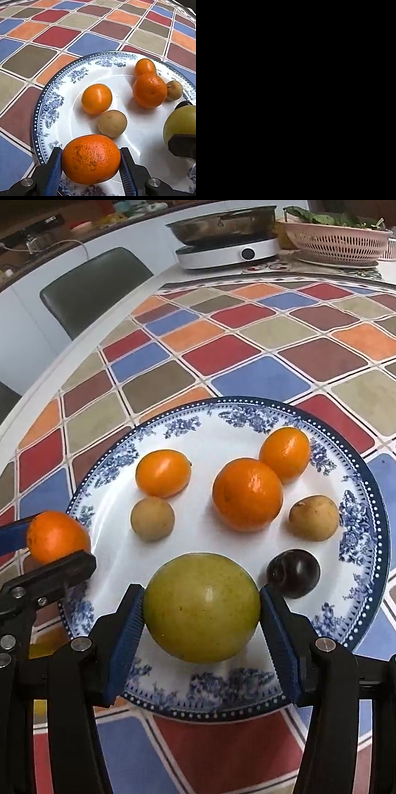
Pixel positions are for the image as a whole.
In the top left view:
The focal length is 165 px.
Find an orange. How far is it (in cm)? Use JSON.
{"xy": [90, 158], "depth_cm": 9.4}
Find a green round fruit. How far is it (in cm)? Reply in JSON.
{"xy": [187, 122], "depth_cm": 12.1}
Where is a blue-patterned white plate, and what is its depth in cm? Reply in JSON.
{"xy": [63, 78], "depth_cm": 19.8}
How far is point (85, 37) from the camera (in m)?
0.272
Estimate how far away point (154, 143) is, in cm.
16.4
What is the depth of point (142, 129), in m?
0.173
